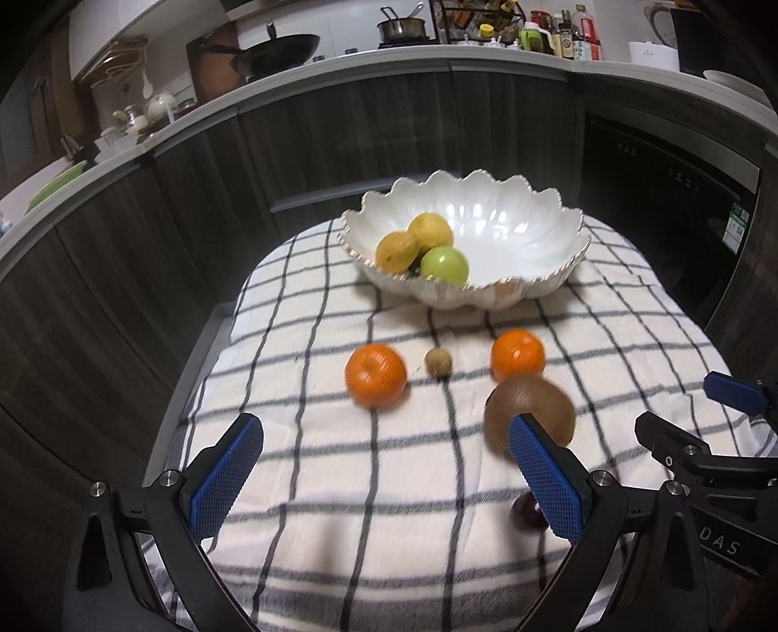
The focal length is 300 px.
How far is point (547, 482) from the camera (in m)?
0.072
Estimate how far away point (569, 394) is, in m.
0.206
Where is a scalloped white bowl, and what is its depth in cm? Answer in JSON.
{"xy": [535, 287], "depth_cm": 23.1}
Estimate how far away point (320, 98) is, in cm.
60.6
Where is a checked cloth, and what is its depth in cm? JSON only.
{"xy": [340, 462], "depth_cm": 20.0}
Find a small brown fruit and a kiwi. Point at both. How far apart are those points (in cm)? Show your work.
Small brown fruit: at (437, 362), depth ≈ 23.4 cm
Kiwi: at (535, 395), depth ≈ 16.3 cm
Difference in the image plane ≈ 5.1 cm
Depth difference = 23.4 - 16.3 = 7.1 cm
Distance = √(difference in the image plane² + depth difference²) = √(5.1² + 7.1²) = 8.7 cm
